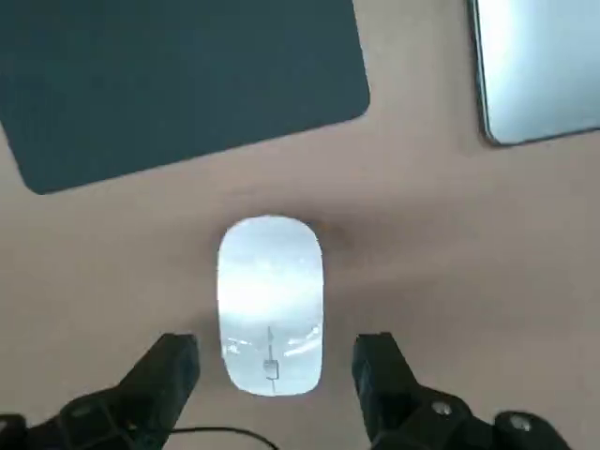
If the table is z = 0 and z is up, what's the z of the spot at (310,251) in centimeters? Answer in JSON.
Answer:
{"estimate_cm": 2.6}
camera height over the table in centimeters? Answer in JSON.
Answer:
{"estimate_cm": 20.8}
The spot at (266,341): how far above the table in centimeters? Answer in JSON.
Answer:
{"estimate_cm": 2.9}
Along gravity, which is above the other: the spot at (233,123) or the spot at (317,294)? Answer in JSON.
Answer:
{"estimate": "spot at (317,294)"}
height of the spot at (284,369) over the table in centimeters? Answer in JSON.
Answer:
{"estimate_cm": 2.7}
